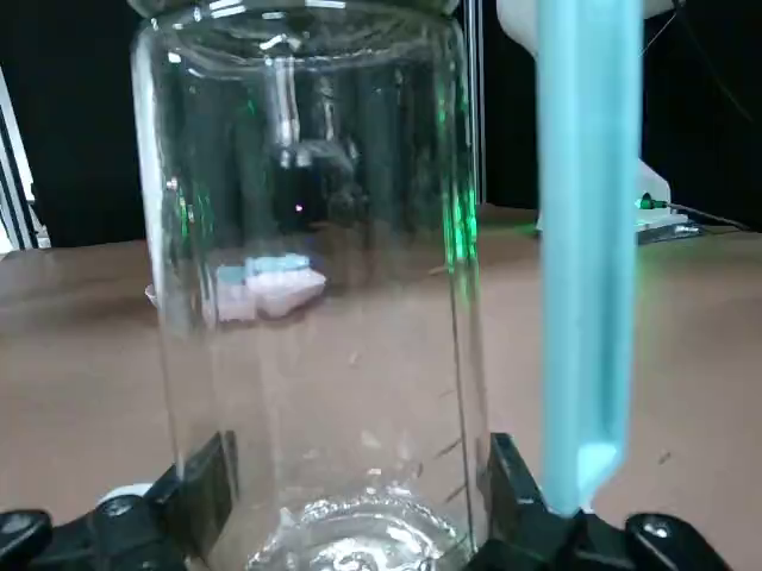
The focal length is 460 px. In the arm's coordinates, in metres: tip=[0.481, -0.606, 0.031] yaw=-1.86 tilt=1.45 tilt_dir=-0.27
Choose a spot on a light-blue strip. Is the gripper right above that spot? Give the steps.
Light-blue strip: at (584, 238)
Going straight down, the gripper lands at: (368, 525)
Gap right in the picture ≈ 0.055 m
Gap up in the picture ≈ -0.048 m, after correcting for the viewing angle (in raw pixels, the point is above the landing spot)
Picture right, in the arm's axes = (cos(yaw), sin(yaw)) = (cos(-1.86), sin(-1.86)) = (-0.285, -0.958)
Picture up, in the arm's axes = (-sin(yaw), cos(yaw)) = (0.958, -0.285)
Move = gap right × picture right + gap up × picture up = 0.055 × (-0.285, -0.958) + (-0.048) × (0.958, -0.285) = (-0.062, -0.039) m
Goal = tip + move = (0.481, -0.606) + (-0.062, -0.039) = (0.419, -0.645) m
Length of the move = √((-0.062)² + (-0.039)²) = 0.073 m
Lined up (within 0.02 m)? 0.073 ≥ 0.02, so no
